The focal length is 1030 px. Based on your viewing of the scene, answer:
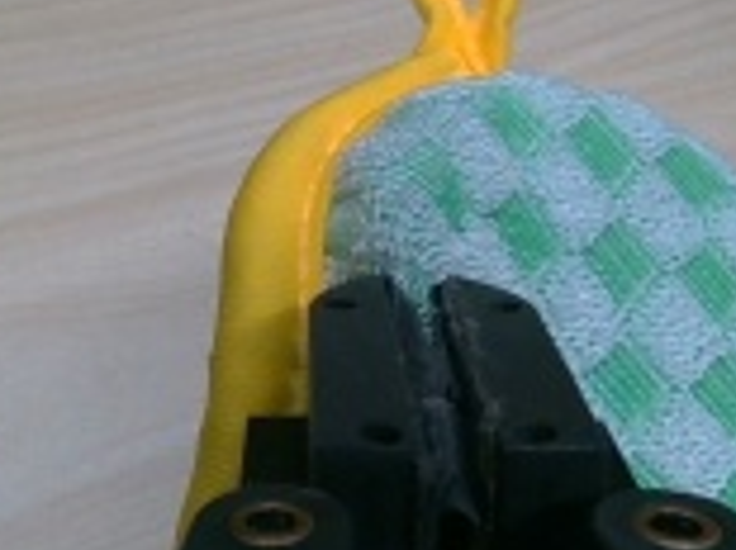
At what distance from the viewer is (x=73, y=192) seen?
0.789ft

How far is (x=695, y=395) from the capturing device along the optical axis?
135mm

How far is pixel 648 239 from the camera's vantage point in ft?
0.485

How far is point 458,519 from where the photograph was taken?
0.276ft

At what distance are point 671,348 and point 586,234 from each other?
0.019 meters

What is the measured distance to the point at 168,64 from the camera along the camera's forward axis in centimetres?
26.5

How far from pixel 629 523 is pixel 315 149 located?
87 mm

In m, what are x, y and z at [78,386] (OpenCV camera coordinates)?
(-0.062, 0.024, 0.216)

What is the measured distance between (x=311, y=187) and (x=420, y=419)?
0.062 meters

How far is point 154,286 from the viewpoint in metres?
0.231

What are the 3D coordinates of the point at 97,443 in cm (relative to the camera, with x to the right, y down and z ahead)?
(-5.6, 3.5, 21.0)

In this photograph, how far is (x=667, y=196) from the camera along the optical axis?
0.155 meters

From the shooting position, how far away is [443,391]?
0.319 feet

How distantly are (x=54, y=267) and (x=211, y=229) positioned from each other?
1.45 inches

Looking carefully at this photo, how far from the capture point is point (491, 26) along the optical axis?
18.2 cm

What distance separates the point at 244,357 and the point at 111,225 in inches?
5.01

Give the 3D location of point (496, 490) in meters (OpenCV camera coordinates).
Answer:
(0.010, 0.017, 0.080)

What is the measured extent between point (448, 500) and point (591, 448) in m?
0.013

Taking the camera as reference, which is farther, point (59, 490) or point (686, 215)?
point (59, 490)
